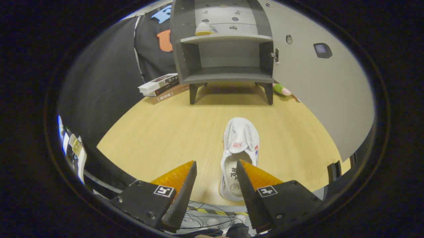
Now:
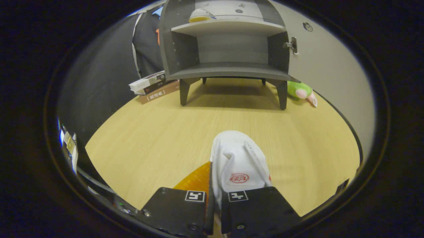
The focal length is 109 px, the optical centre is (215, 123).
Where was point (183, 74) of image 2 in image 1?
[193, 80]
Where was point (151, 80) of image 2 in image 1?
[161, 83]
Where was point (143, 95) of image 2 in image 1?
[153, 96]
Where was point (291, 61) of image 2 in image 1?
[274, 69]
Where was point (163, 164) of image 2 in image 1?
[185, 146]
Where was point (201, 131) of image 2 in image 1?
[210, 122]
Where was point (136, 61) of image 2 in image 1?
[139, 65]
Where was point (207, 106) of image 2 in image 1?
[212, 104]
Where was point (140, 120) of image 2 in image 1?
[156, 117]
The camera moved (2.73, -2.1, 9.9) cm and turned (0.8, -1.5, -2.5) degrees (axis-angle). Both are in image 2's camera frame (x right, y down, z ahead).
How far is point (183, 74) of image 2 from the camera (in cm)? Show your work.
Same point in image 1: (193, 80)
Lens distortion: too large to triangulate
Estimated depth ≈ 25.6 cm
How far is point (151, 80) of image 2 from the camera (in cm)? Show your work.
Same point in image 1: (161, 83)
Lens distortion: too large to triangulate
Estimated depth ≈ 39.9 cm
